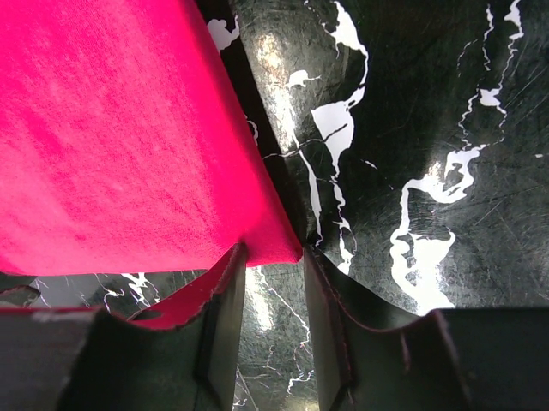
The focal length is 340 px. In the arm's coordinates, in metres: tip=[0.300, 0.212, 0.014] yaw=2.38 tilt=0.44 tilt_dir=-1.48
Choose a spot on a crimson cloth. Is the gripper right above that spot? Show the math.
Crimson cloth: pixel (134, 173)
Where the gripper would land: (273, 252)
Error right in the image ≈ -0.060 m
Error up in the image ≈ 0.033 m
Image right, in the arm's axes = (cos(yaw), sin(yaw)) = (cos(2.38), sin(2.38)) = (-0.724, 0.690)
Image up, in the arm's axes = (-sin(yaw), cos(yaw)) = (-0.690, -0.724)
Move = error right × image right + error up × image up = -0.060 × (-0.724, 0.690) + 0.033 × (-0.690, -0.724) = (0.021, -0.065) m
Target = tip + move = (0.300, 0.212) + (0.021, -0.065) = (0.321, 0.147) m
Length of the move = √(0.021² + (-0.065)²) = 0.068 m
Lined up (within 0.02 m)? 0.068 ≥ 0.02, so no
